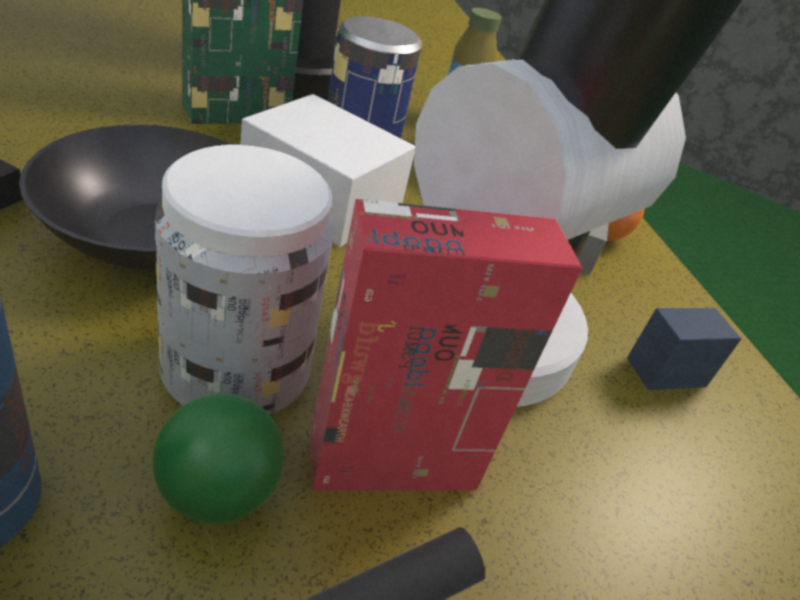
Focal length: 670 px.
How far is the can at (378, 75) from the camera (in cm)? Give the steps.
Actual span ≈ 7.0 cm
Edge pixels: (333, 65), (412, 83)
Apparent span = √((412 − 333)² + (83 − 65)²) = 81 px
Distance from the camera = focal length × actual span / apparent span = 670 × 7.0 / 81 = 57.9 cm
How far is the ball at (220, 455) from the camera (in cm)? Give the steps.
Actual span ≈ 5.7 cm
Edge pixels: (170, 506), (265, 411)
Apparent span = √((265 − 170)² + (506 − 411)²) = 134 px
Distance from the camera = focal length × actual span / apparent span = 670 × 5.7 / 134 = 28.5 cm
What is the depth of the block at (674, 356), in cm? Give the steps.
Actual span ≈ 6.9 cm
Edge pixels: (651, 389), (709, 308)
Apparent span = √((709 − 651)² + (389 − 308)²) = 100 px
Distance from the camera = focal length × actual span / apparent span = 670 × 6.9 / 100 = 46.2 cm
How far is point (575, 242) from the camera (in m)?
0.383
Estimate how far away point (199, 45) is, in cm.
57.2
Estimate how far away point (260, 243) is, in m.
0.297
